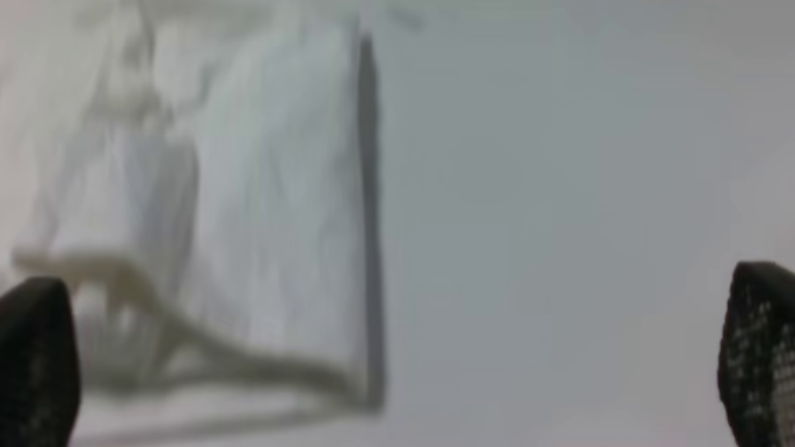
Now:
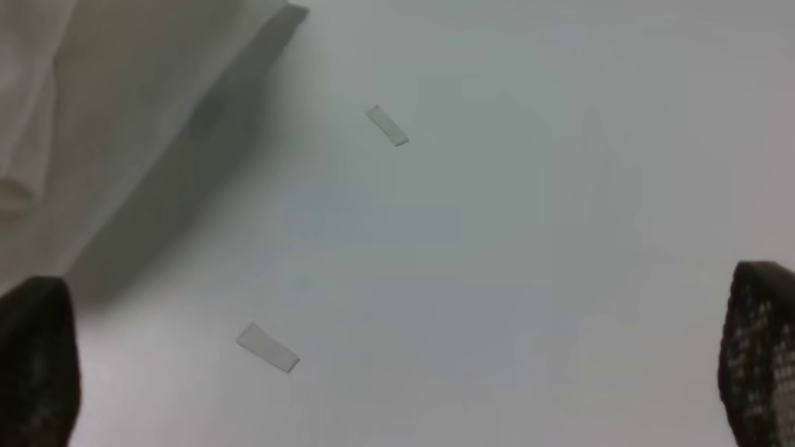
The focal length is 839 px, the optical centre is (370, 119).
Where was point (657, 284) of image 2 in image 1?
[627, 376]
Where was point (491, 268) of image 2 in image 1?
[465, 365]
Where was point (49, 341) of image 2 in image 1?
on the gripper
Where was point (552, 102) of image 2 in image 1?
[520, 197]
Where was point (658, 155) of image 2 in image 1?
[624, 247]
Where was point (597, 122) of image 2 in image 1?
[564, 215]
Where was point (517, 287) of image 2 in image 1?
[492, 383]
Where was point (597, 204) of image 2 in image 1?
[567, 297]
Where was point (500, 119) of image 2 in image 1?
[471, 214]
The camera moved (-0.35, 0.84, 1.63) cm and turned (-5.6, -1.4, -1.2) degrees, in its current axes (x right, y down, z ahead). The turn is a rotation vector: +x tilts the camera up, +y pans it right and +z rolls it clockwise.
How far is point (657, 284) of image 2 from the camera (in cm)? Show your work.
Match in image 1: (627, 376)
Lens distortion: small
Corrected for the turn = (627, 376) rotated by (5.6, 1.4, 1.2) degrees = (638, 296)
Disparity in x = 638 − 657 = -19 px
Pixels from centre = 638 − 370 = 268 px
Depth = (focal length × move right − pixels from centre × move ahead) ÷ disparity = (839 × (-0.35) − 268 × 1.63) ÷ (-19) = (-293.65 − 436.84) ÷ (-19) = -730.49 ÷ (-19) = 38.4 cm
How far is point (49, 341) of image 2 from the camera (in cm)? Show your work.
Match in image 1: it moves with the camera, so can't triangulate
Depth by eye ≈ 10.8 cm
